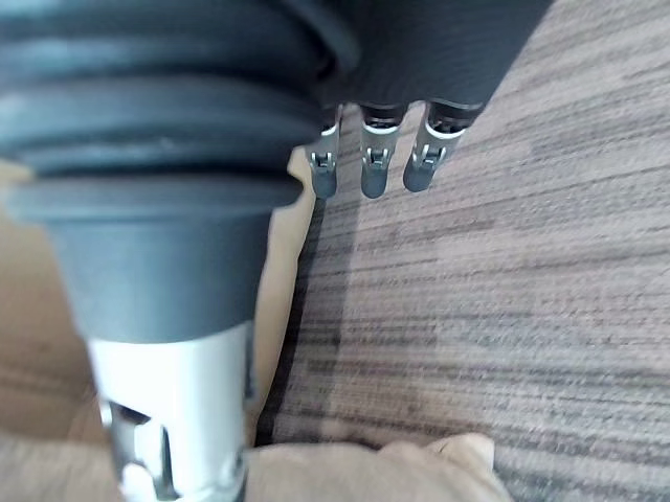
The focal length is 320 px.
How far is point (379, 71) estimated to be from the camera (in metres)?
0.063

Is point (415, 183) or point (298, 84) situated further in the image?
point (415, 183)

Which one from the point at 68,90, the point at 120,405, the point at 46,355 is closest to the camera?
the point at 68,90

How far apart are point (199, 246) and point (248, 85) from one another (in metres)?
0.025

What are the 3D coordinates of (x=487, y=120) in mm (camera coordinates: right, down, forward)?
(209, -185, 409)

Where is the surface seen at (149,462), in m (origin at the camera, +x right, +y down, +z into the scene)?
(-0.036, 0.040, 0.063)

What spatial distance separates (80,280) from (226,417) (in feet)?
0.130

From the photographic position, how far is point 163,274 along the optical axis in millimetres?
52

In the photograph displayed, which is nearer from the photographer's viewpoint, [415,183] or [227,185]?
[227,185]

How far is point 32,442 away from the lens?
16.6cm

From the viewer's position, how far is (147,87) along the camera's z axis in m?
0.041

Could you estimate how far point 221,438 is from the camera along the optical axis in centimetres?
6.7

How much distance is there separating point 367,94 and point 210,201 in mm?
42

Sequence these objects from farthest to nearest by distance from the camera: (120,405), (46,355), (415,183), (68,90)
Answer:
(46,355) > (415,183) > (120,405) > (68,90)

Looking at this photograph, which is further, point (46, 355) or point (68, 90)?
point (46, 355)

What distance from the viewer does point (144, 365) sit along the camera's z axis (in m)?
0.060

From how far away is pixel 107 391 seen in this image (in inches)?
2.50

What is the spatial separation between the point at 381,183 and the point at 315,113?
11.5 centimetres

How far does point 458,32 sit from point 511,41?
0.015 meters

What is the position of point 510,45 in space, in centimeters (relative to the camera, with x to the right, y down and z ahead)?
(4.0, -4.8, 6.8)

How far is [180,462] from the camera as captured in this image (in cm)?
6.4

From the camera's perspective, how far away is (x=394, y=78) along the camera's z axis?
6.6cm
